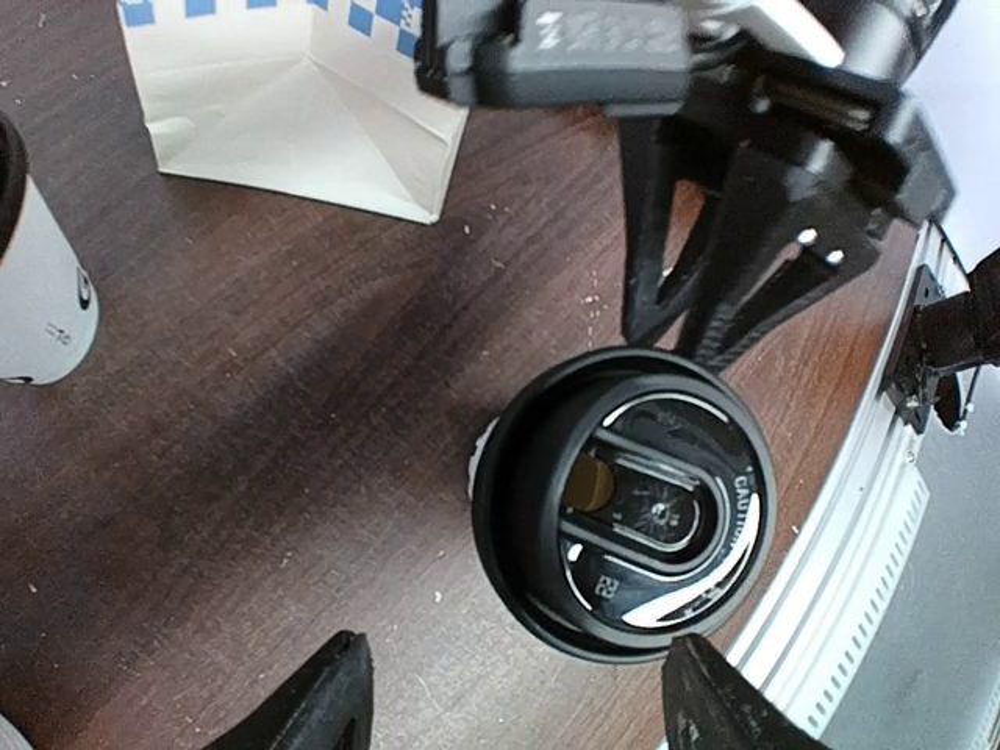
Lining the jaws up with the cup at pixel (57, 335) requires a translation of 185 millimeters to the left and 43 millimeters up.
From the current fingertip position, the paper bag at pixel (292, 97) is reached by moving 100 millimeters to the left, 124 millimeters up and 164 millimeters forward.
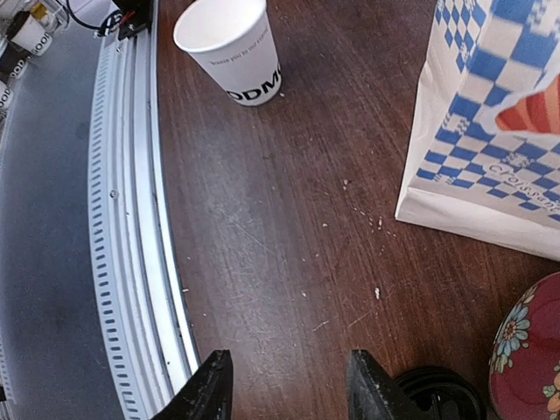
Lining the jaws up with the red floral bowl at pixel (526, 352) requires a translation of 218 millimeters to the right and 107 millimeters down.
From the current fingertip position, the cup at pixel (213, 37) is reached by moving 66 millimeters to the left, 134 millimeters up and 209 millimeters forward.
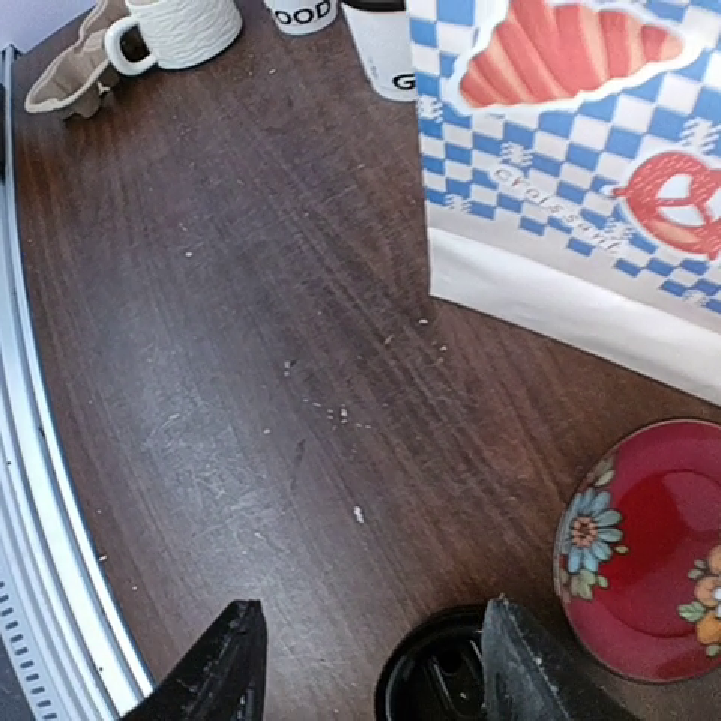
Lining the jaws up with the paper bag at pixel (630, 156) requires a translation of 86 millimeters to the right and 90 millimeters up.
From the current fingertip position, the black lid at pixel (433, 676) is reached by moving 32 millimeters to the right, 145 millimeters down and 73 millimeters forward.
